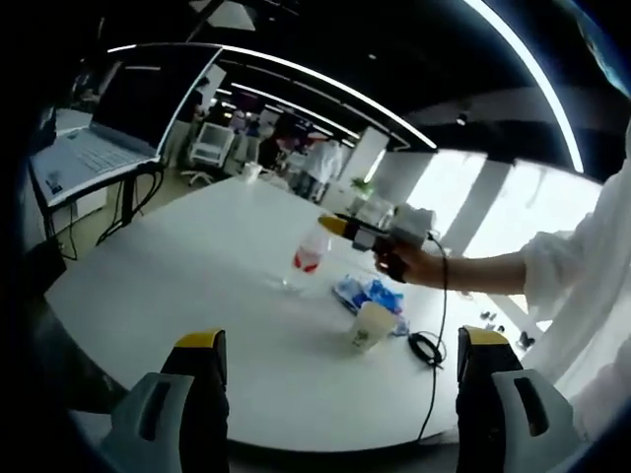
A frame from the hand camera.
Tell me the distance from the viewpoint to the paper cup seen at (372, 325). Roughly is fine.
=> approx. 0.32 m
What's the distance from my viewpoint to the white table seen at (197, 256)? Roughly is fine.
=> approx. 0.34 m
The surface at (217, 136): how much farther than the surface at (188, 228)? Roughly is fine.
=> approx. 1.70 m
For this image, is the surface at (304, 378) less than 0.47 m away from the camera?
=> yep
camera to the surface at (248, 259) distance pls
Roughly is fine.
=> approx. 0.43 m
Range to the surface at (369, 277)? Roughly is fine.
=> approx. 0.69 m
